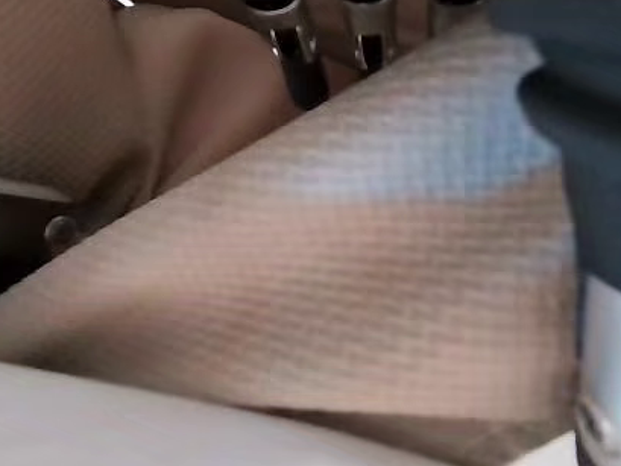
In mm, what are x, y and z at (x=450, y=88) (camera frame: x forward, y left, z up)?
(129, -39, 41)

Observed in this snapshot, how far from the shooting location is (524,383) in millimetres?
128

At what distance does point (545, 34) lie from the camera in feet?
0.200

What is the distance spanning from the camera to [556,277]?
12.3 cm

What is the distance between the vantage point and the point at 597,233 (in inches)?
3.58

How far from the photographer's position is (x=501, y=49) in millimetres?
126

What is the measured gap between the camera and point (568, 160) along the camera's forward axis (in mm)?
88

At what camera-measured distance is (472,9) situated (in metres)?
0.136

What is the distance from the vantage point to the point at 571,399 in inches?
5.00

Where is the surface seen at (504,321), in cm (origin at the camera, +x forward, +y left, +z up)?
(12.6, -5.4, -2.5)

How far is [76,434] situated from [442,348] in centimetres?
10.7

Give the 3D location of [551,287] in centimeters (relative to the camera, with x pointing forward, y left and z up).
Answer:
(12.3, -6.6, -1.5)

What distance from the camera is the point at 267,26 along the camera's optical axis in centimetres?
12.5
